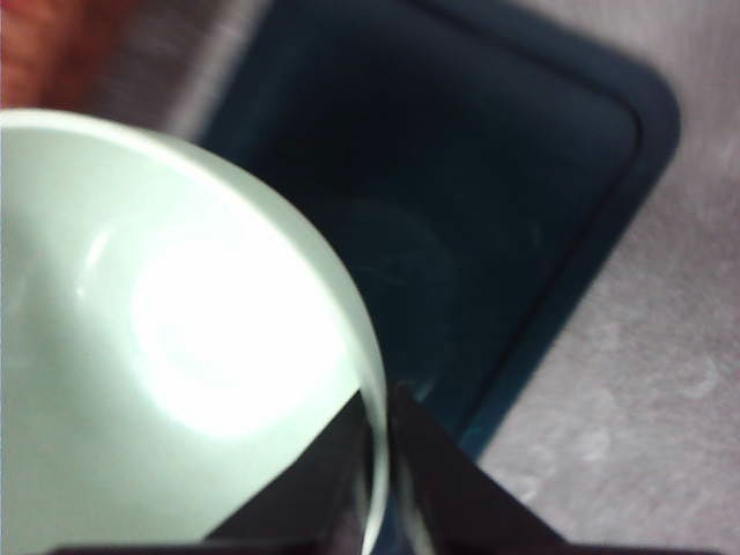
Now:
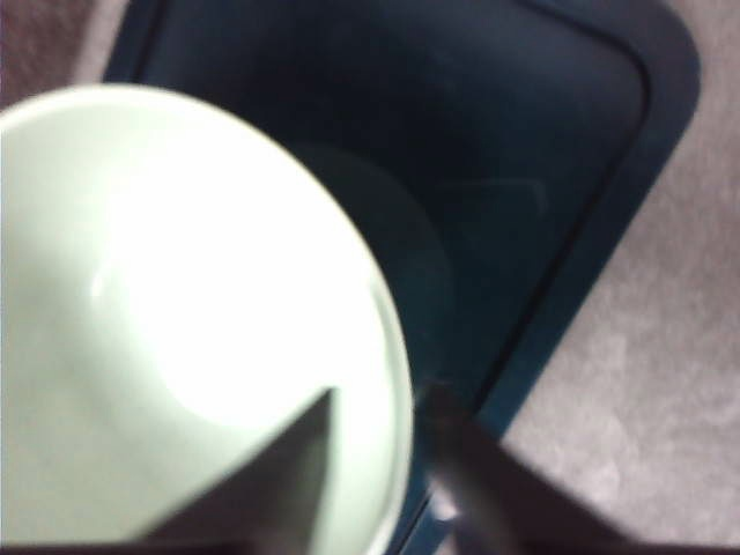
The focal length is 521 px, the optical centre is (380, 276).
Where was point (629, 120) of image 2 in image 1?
[626, 153]
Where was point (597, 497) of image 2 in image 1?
[590, 457]
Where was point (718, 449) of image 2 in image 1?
[691, 419]
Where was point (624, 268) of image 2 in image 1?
[619, 269]
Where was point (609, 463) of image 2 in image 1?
[602, 428]
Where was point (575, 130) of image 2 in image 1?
[583, 158]
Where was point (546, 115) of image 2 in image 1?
[561, 146]
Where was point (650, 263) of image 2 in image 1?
[639, 265]
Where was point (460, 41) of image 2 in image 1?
[497, 87]
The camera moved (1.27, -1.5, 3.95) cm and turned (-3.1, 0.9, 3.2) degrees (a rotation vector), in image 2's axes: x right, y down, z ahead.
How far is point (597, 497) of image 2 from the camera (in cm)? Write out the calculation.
In image 1: (590, 457)
Lens distortion: small
Corrected for the turn = (590, 457) rotated by (3.1, -0.9, -3.2) degrees = (586, 414)
Shift in y = 414 - 497 = -83 px
Pixels from centre = 414 - 276 = 138 px
Depth = (focal length × move down - pixels from centre × move ahead) / shift = (521 × (-1.5) - 138 × 3.95) / (-83) = (-781.5 - 545.1) / (-83) = -1326.6 / (-83) = 16.0 cm
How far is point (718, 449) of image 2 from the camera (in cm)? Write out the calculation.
In image 1: (691, 419)
Lens distortion: small
Corrected for the turn = (691, 419) rotated by (3.1, -0.9, -3.2) degrees = (683, 371)
Shift in y = 371 - 449 = -78 px
Pixels from centre = 371 - 276 = 95 px
Depth = (focal length × move down - pixels from centre × move ahead) / shift = (521 × (-1.5) - 95 × 3.95) / (-78) = (-781.5 - 375.25) / (-78) = -1156.75 / (-78) = 14.8 cm
